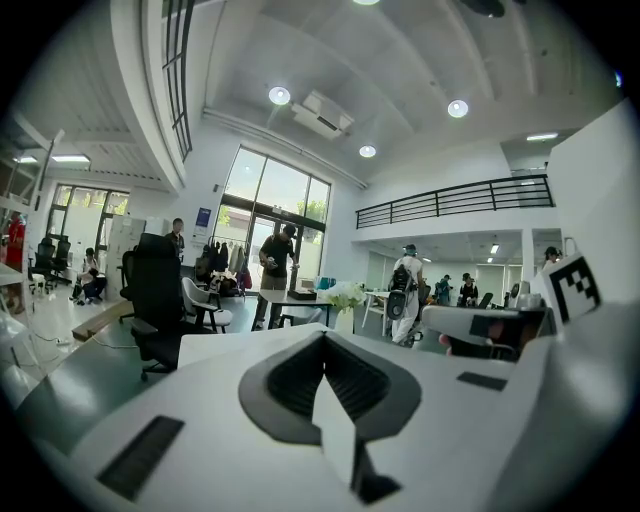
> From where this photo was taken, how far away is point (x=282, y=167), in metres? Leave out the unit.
4.36
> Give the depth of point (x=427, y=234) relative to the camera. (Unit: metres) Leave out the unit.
3.35
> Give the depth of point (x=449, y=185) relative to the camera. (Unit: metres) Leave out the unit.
2.99
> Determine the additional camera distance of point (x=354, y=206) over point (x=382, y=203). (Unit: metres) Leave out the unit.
0.92
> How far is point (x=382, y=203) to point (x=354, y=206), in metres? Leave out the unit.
1.20
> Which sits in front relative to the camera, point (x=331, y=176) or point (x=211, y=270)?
point (x=211, y=270)
